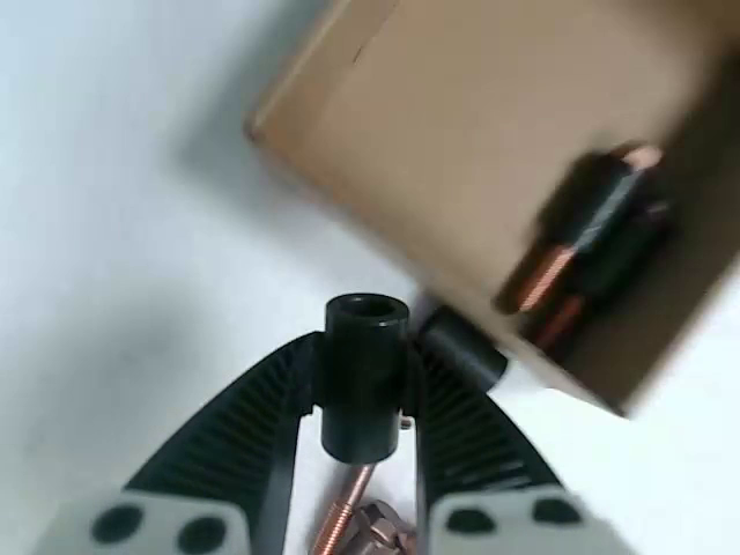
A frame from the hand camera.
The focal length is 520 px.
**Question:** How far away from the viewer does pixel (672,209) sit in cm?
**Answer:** 21.1

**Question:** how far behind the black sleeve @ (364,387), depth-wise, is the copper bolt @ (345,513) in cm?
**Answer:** 7.7

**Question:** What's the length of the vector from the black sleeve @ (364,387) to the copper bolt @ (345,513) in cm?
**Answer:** 10.1

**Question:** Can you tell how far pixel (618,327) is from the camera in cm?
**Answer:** 19.2

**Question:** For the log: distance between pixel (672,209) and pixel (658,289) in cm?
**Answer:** 4.3

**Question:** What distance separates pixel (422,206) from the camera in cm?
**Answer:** 20.8

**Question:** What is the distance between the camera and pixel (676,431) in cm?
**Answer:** 21.6

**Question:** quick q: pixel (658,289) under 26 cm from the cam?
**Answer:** yes

